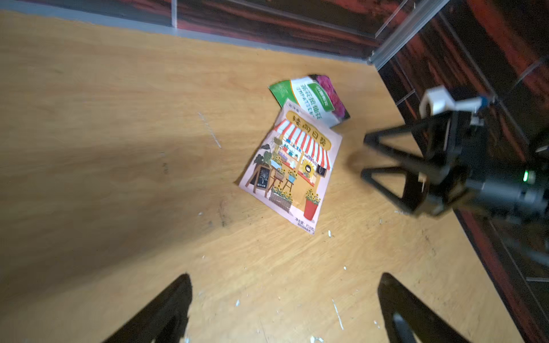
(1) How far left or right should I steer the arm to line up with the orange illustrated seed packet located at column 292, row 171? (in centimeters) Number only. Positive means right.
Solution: +1.6
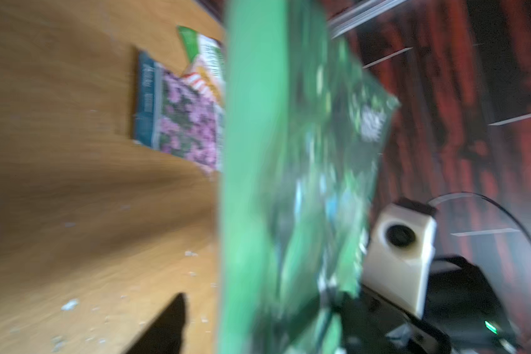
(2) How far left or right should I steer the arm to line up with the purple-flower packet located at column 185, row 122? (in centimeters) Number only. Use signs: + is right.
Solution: -10.1
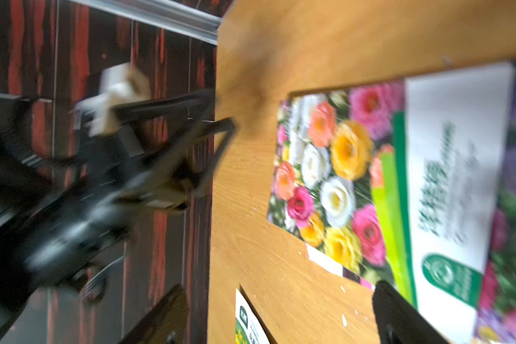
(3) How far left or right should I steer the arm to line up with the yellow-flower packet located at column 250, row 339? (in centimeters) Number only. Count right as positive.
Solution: -3.2
